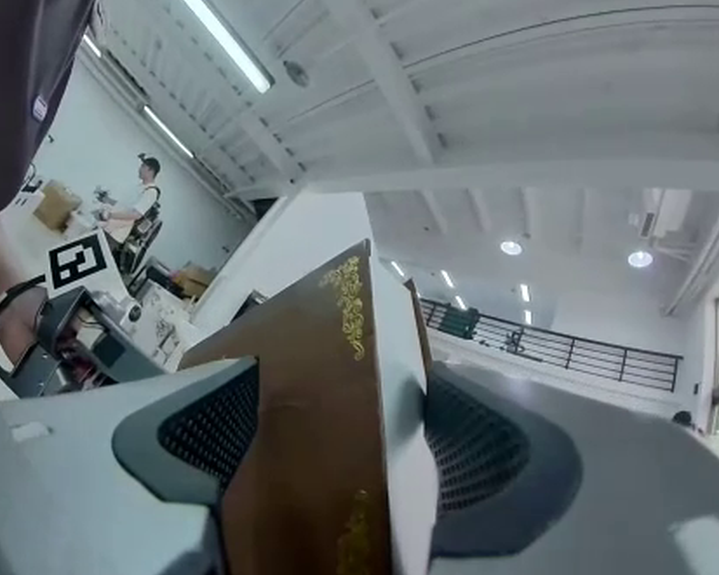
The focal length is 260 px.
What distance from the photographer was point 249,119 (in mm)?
2151

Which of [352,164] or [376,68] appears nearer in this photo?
[376,68]

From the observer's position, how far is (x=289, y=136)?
2184mm

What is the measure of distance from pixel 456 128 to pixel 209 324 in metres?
2.546

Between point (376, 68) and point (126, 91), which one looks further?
point (126, 91)

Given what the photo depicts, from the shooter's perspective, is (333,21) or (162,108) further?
(162,108)

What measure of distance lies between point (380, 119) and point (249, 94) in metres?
1.293

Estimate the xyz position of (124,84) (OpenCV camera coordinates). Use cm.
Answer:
(-338.3, -271.3, 219.4)

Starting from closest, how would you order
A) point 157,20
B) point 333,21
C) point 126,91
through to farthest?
point 333,21
point 157,20
point 126,91

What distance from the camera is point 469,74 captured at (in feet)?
3.506

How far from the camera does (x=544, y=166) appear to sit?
1.152 metres

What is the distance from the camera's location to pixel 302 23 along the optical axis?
1.109 metres

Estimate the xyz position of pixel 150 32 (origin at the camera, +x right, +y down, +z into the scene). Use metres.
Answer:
(-2.090, -2.407, 1.359)

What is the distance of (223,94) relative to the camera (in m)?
1.964

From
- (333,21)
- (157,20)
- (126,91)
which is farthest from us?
(126,91)

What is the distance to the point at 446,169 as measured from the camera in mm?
1542

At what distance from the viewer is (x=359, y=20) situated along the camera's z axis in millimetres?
989

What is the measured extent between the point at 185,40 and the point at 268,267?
2.393m

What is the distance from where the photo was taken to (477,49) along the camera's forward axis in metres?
0.927

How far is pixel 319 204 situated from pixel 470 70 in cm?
213.4

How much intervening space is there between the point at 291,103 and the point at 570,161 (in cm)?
203.9

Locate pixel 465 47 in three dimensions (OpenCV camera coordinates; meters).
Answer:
(0.571, -1.185, 0.946)

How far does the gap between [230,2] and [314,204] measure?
2083 millimetres
